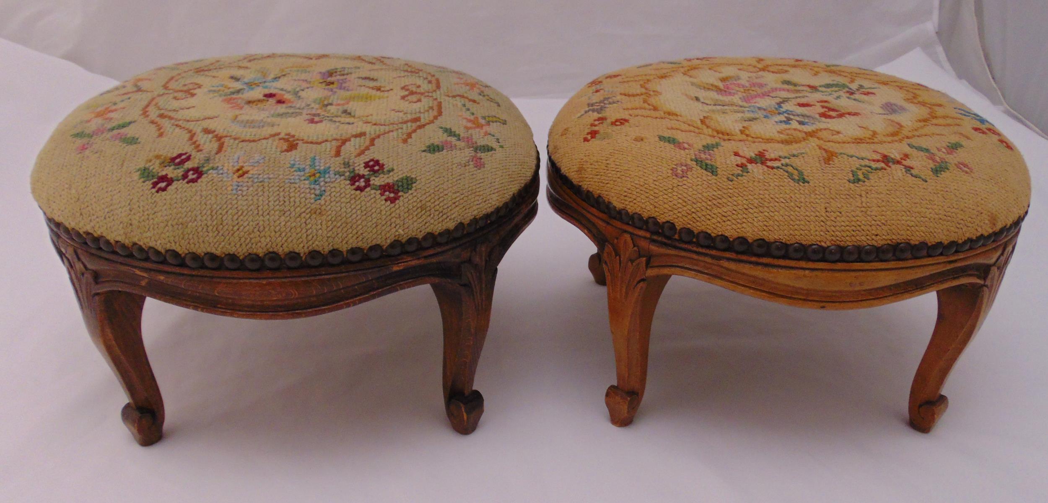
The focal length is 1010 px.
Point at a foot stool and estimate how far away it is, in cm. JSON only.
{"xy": [287, 201], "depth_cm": 61.9}
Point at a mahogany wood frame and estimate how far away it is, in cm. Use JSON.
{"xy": [291, 299], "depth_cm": 64.1}
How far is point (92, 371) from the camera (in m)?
0.82
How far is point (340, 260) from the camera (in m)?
0.63
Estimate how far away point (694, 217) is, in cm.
65.8
